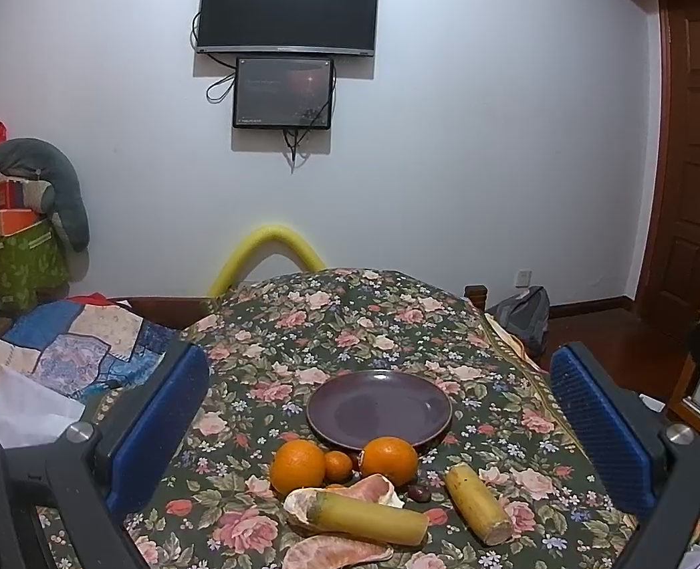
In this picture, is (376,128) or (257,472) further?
(376,128)

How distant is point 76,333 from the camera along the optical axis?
0.94 meters

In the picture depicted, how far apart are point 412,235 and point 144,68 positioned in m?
1.42

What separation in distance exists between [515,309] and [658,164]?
132.6cm

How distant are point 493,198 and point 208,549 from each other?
186.5 centimetres

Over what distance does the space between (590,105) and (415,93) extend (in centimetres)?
100.2

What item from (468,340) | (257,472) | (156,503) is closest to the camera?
(156,503)

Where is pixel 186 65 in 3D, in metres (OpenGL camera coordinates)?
(-0.704, 0.881, -1.437)

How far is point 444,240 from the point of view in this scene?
6.194 ft

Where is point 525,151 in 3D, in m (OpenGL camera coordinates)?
(0.853, 0.632, -1.790)

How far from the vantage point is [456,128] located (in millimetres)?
1703

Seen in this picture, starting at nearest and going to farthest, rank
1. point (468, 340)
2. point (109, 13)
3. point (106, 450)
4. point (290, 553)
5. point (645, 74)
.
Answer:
point (106, 450) < point (290, 553) < point (468, 340) < point (109, 13) < point (645, 74)

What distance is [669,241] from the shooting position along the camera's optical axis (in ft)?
5.98

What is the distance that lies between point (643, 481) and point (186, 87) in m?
1.80

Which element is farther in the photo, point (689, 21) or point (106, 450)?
point (689, 21)

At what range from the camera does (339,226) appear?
5.858 ft

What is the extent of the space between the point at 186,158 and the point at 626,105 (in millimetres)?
2321

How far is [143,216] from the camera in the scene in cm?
162.5

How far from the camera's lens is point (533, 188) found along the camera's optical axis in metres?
1.87

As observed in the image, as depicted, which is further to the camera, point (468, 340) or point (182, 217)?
point (182, 217)

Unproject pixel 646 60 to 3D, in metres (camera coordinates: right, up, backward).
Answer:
(1.766, 1.277, -1.697)

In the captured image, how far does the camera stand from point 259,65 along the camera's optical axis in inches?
55.82

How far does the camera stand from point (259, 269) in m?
1.77
